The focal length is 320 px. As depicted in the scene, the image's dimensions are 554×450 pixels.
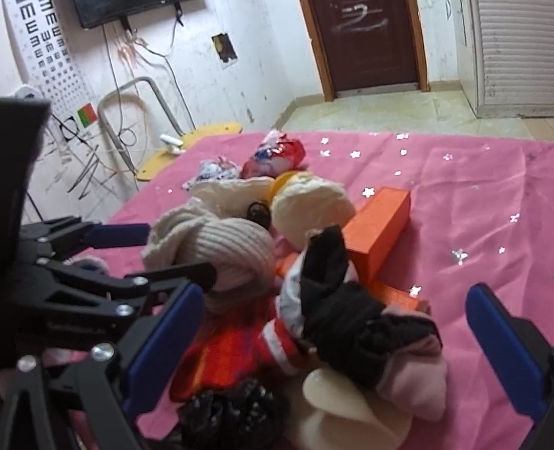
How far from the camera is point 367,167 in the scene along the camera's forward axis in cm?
29.0

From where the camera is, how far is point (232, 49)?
1784mm

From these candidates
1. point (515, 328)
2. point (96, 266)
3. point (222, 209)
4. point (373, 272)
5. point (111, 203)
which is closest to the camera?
point (515, 328)

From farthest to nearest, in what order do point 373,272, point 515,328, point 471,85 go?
point 471,85 → point 373,272 → point 515,328

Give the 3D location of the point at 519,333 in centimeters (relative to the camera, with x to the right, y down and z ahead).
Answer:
(6.8, 3.4, 6.7)

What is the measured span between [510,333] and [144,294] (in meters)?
0.142

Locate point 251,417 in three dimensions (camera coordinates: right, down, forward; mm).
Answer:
(-14, 81, 115)

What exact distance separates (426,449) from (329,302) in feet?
0.284

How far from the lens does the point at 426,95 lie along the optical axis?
2.110 meters

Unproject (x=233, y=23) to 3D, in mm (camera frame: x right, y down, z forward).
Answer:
(-339, -1302, 1765)

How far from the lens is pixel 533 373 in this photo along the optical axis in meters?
0.054

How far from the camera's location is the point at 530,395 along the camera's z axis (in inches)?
2.07

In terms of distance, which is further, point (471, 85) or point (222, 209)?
point (471, 85)

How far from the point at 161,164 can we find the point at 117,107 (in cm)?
31.1

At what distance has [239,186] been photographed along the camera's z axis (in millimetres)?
250

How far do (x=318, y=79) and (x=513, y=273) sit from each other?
2647mm

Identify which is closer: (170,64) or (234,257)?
(234,257)

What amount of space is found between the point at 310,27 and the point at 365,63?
545 mm

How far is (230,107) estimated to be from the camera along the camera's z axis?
5.929 ft

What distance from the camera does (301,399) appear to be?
0.130 m

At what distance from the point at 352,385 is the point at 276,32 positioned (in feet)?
8.908

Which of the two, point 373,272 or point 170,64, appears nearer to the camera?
point 373,272

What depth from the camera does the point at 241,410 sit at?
118mm
